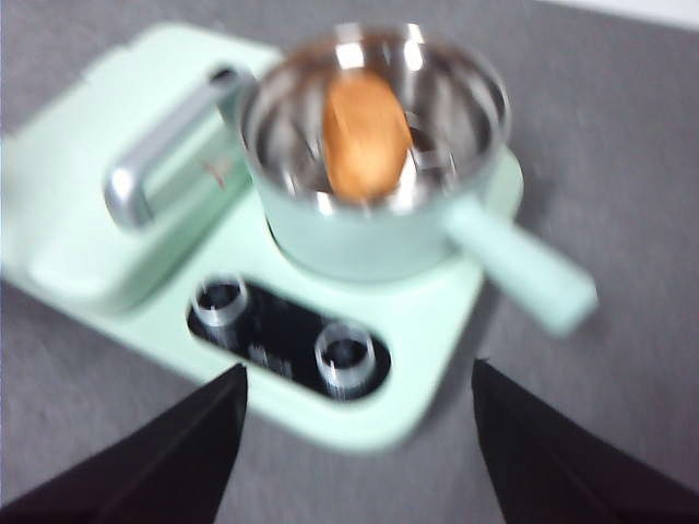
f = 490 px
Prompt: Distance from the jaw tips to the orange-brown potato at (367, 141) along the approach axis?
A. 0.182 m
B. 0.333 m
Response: A

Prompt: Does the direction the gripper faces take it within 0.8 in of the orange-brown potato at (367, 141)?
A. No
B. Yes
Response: A

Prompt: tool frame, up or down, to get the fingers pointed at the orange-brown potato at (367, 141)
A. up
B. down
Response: A

